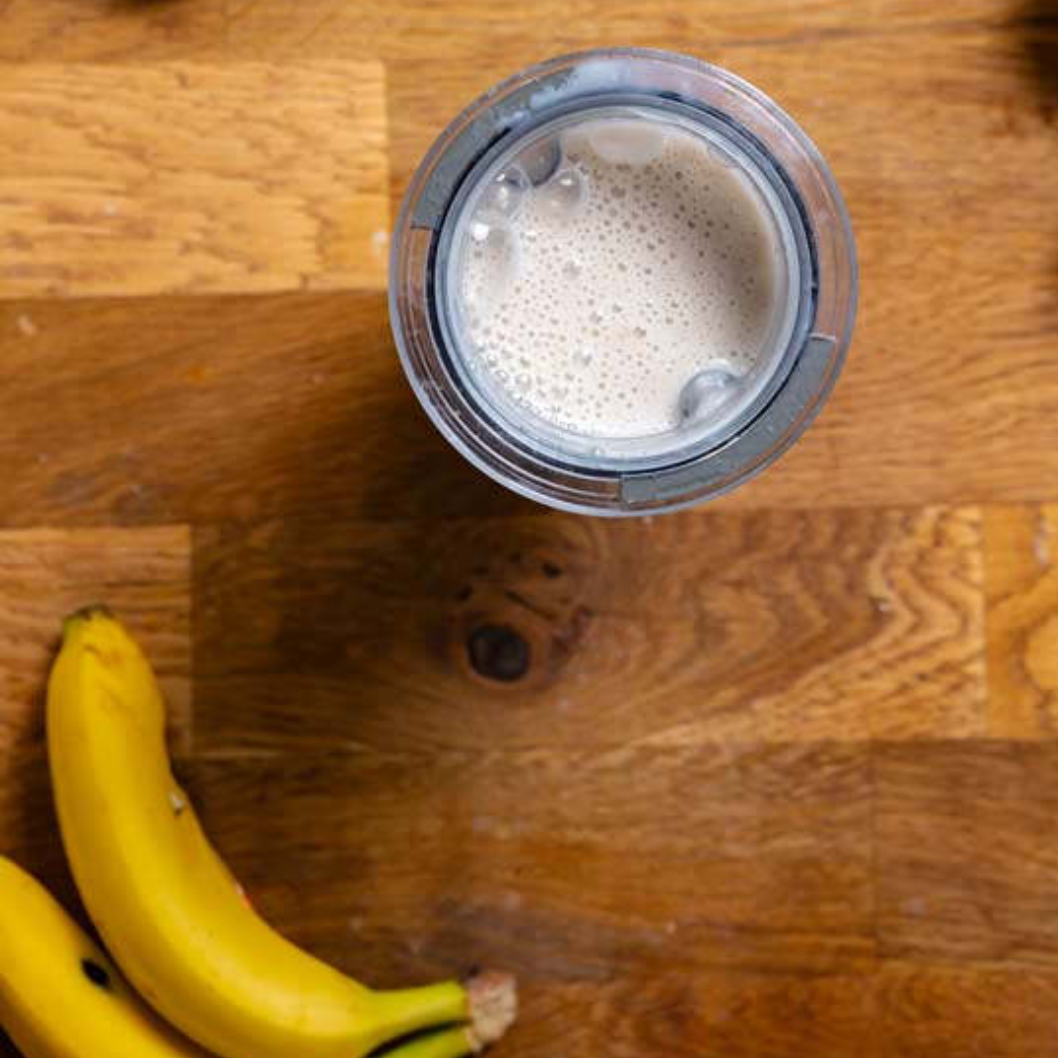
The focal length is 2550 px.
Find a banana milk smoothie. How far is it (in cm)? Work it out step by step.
Location: (623, 282)
Endpoints: (418, 393), (828, 172)
Apparent span = √((828 - 418)² + (393 - 172)²) = 466 px
Physical span ≈ 12.0 cm
Depth = focal length × physical span / apparent span = 2550 × 12.0 / 466 = 65.7 cm
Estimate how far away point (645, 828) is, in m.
0.720
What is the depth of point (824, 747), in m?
0.720
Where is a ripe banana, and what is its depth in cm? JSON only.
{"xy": [194, 887], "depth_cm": 69.5}
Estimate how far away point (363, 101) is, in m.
0.721
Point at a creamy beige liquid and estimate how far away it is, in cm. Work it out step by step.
Location: (621, 278)
Endpoints: (467, 330), (775, 231)
Apparent span = √((775 - 467)² + (330 - 231)²) = 324 px
Physical span ≈ 8.3 cm
Depth = focal length × physical span / apparent span = 2550 × 8.3 / 324 = 65.3 cm
